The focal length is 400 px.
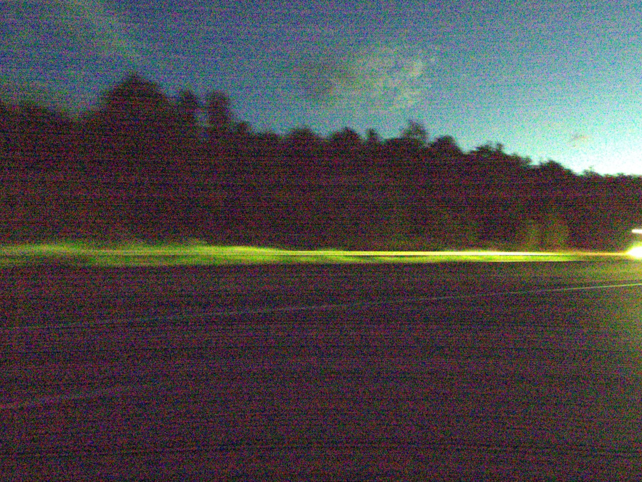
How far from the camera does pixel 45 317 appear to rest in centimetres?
744

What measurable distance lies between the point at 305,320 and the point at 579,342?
14.8 ft

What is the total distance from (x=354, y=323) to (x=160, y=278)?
449cm

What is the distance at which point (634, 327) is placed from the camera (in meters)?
6.95

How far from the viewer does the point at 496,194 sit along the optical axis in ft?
236

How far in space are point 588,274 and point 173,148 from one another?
44.2m

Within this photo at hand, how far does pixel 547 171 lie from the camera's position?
7684cm

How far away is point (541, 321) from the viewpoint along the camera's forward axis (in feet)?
24.1

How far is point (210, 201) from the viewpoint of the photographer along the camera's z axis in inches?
1677

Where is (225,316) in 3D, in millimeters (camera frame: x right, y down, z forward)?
(-1797, 1385, 7655)

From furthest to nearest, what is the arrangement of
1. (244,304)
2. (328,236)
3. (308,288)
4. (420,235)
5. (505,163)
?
(505,163), (420,235), (328,236), (308,288), (244,304)

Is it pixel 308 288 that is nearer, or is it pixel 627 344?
pixel 627 344

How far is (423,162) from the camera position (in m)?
65.1

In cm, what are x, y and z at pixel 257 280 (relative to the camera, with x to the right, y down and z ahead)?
(-152, 92, 976)

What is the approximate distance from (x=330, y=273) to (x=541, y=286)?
784 centimetres

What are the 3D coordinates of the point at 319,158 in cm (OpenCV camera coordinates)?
(-15, -1111, 5605)

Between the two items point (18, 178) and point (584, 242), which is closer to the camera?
point (18, 178)

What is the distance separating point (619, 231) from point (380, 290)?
8163 cm

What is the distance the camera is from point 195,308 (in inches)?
335

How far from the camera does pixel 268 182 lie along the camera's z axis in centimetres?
4828

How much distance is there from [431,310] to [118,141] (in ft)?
159

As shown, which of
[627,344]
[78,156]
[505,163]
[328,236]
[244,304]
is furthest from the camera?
[505,163]

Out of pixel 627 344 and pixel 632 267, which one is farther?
pixel 632 267
